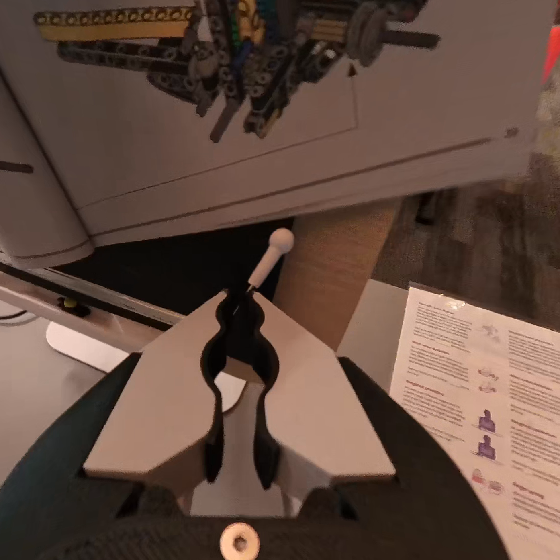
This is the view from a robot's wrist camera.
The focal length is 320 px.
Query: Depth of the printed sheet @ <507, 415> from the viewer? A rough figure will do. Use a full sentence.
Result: Relative to the camera, the printed sheet @ <507, 415> sits at a depth of 32 cm.
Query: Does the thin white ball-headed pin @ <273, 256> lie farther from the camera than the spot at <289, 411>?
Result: yes
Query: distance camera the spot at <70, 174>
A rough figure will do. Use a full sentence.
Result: The camera is separated from the spot at <70, 174> by 14 cm.
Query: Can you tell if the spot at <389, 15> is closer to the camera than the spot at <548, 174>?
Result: yes
